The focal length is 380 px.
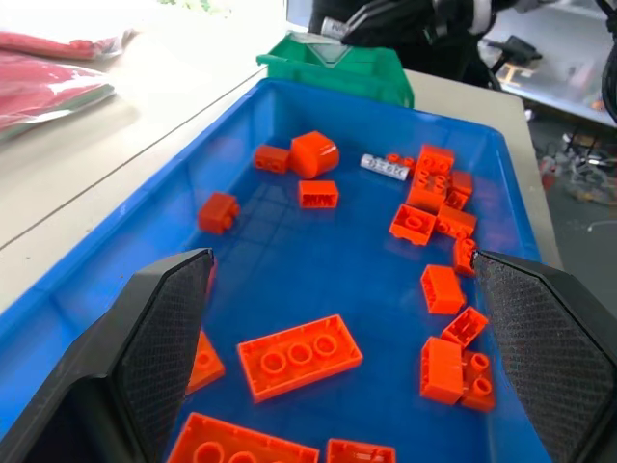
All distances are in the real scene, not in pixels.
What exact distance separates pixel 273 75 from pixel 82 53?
0.904 ft

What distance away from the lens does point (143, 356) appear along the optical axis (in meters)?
0.063

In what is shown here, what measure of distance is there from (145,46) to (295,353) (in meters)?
0.544

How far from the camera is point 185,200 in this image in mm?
253

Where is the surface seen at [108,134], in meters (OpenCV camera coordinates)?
(-0.195, -0.098, 0.372)

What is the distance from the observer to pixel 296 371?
0.194 m

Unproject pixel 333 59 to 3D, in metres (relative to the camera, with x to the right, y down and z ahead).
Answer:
(0.031, -0.207, 0.447)

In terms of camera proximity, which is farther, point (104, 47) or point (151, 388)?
point (104, 47)

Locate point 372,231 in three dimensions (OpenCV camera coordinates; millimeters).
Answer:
(51, -2, 296)

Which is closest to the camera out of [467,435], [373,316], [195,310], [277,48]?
[195,310]

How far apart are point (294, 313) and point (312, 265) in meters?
0.042

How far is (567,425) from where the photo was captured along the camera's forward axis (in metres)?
0.063

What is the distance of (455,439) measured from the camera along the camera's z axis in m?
0.187

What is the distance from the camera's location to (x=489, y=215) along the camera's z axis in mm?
280

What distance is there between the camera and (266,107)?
1.208ft

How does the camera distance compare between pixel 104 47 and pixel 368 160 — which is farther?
pixel 104 47

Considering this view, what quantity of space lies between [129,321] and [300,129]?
34.3cm

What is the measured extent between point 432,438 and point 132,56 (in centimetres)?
57.5

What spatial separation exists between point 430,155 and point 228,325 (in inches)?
9.34

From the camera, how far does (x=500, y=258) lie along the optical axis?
8.9 centimetres

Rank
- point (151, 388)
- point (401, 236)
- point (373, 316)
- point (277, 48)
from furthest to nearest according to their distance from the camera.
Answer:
point (277, 48) > point (401, 236) > point (373, 316) > point (151, 388)

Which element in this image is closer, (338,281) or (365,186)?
(338,281)

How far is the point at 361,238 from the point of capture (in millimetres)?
288
